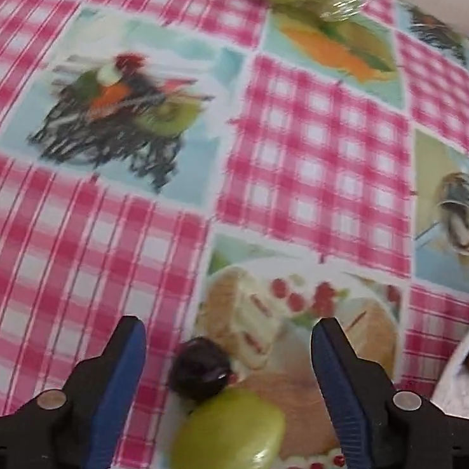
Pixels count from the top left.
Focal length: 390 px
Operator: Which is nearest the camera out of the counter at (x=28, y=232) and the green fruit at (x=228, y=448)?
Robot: the green fruit
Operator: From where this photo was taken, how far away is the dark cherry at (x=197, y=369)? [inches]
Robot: I'd estimate 6 in.
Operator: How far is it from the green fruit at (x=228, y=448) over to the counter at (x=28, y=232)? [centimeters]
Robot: Best guess: 13 cm.
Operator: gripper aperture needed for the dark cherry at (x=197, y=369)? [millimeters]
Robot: Around 24 mm, I'd say.
